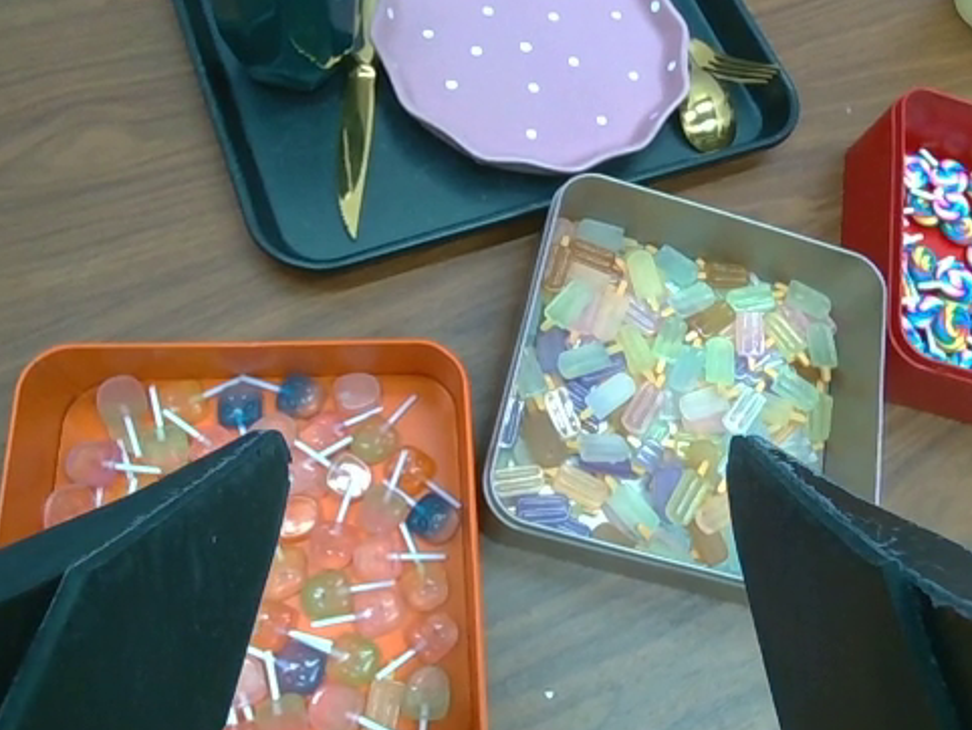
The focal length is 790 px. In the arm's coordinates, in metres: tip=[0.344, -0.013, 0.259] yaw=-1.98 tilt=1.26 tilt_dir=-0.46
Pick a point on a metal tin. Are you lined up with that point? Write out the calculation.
Metal tin: pixel (654, 216)
Going straight down, the gripper lands at: (440, 575)
Error right in the image ≈ 0.104 m
Error up in the image ≈ 0.187 m
Image right, in the arm's axes = (cos(yaw), sin(yaw)) = (cos(-1.98), sin(-1.98)) = (-0.398, -0.917)
Image up, in the arm's axes = (-sin(yaw), cos(yaw)) = (0.917, -0.398)
Move = error right · image right + error up · image up = 0.104 · (-0.398, -0.917) + 0.187 · (0.917, -0.398) = (0.130, -0.170) m
New position = tip + move = (0.344, -0.013) + (0.130, -0.170) = (0.474, -0.183) m
Length of the move = √(0.130² + (-0.170)²) = 0.214 m
Lined up (within 0.02 m)? 0.214 ≥ 0.02, so no
